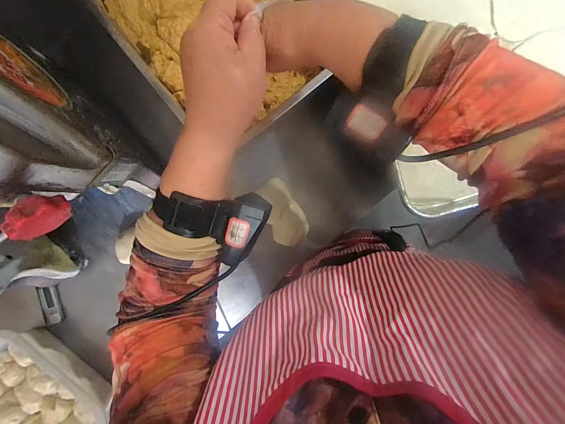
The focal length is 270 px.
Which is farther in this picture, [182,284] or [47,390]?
[47,390]

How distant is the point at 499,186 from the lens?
20.0 cm

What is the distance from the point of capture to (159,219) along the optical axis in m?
0.240

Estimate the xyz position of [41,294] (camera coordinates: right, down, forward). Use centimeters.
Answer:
(-45.2, 15.6, 51.0)

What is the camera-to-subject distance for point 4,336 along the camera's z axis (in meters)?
0.449

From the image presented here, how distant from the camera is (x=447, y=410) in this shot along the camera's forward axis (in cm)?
15.6

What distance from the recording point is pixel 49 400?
1.537 ft

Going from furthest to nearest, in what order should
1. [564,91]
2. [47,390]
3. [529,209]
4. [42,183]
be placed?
[47,390], [42,183], [529,209], [564,91]

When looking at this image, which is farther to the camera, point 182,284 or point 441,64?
point 182,284

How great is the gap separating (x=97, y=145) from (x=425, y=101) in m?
0.297

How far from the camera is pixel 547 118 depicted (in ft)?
0.546

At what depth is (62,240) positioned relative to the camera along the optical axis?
0.495 meters

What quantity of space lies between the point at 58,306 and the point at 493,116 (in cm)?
69.8

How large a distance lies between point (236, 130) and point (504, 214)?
218 millimetres

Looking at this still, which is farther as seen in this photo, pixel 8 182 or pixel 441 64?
pixel 8 182

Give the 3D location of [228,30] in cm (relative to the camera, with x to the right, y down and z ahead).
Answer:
(-4.0, -13.5, 20.2)

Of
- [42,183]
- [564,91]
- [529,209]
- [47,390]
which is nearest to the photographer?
[564,91]

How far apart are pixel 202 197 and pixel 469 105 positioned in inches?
8.22

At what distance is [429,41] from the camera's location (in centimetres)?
18.3

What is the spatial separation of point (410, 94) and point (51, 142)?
0.293 m

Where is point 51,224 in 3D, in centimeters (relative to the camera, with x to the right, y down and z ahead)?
(-19.0, 1.0, 22.2)

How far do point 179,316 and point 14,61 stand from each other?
28.8 centimetres

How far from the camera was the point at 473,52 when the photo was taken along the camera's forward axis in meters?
0.173
